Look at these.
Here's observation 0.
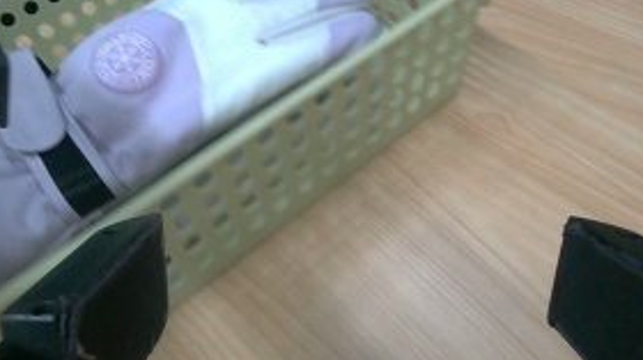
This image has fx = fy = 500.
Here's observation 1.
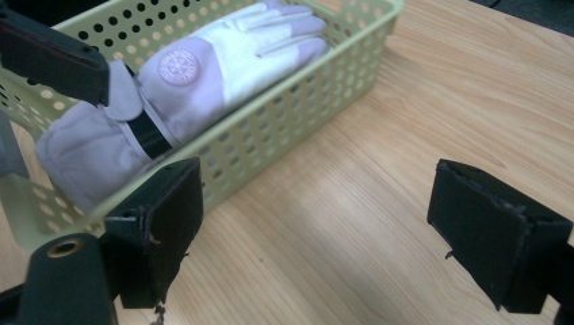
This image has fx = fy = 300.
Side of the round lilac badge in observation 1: left.
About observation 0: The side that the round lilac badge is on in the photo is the left.
